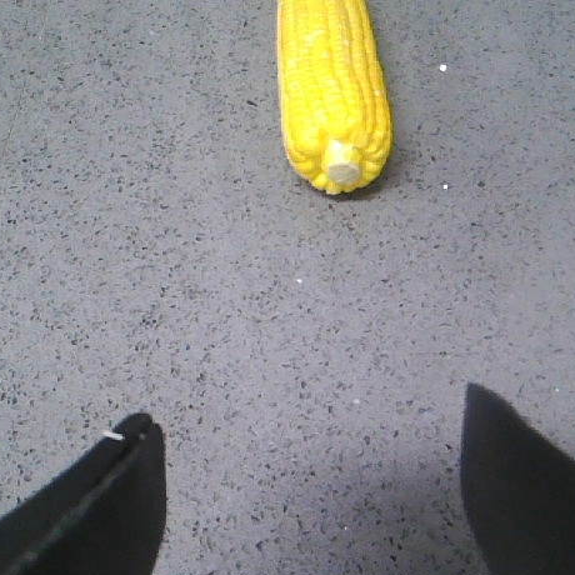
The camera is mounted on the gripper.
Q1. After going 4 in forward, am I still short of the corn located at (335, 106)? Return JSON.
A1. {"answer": true}

